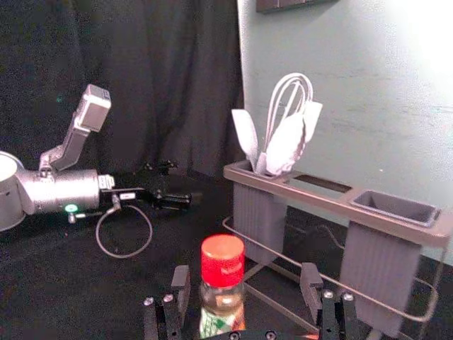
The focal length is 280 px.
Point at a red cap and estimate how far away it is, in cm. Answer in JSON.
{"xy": [222, 251], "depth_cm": 18.5}
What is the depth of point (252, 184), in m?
0.327
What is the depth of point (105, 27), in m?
0.736
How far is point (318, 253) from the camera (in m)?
0.456
